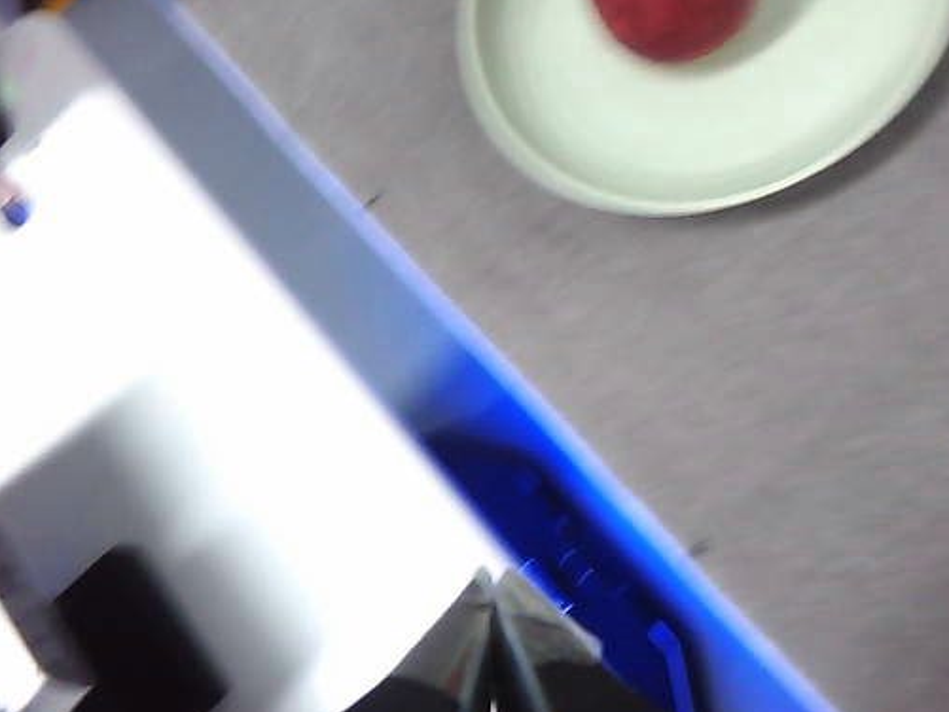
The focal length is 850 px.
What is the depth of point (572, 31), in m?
0.387
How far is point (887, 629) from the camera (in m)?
0.312
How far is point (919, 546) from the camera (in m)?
0.314
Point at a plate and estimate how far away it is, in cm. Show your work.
Position in the image: (626, 133)
Endpoints: (470, 98), (910, 98)
Size in the image = 910 - 470 = 440 px
True size ≈ 18.2 cm
Depth = focal length × true size / size in the image = 850 × 18.2 / 440 = 35.2 cm
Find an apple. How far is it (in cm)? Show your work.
Position in the image: (667, 19)
Endpoints: (605, 21), (745, 21)
Size in the image = 745 - 605 = 140 px
True size ≈ 5.7 cm
Depth = focal length × true size / size in the image = 850 × 5.7 / 140 = 34.6 cm
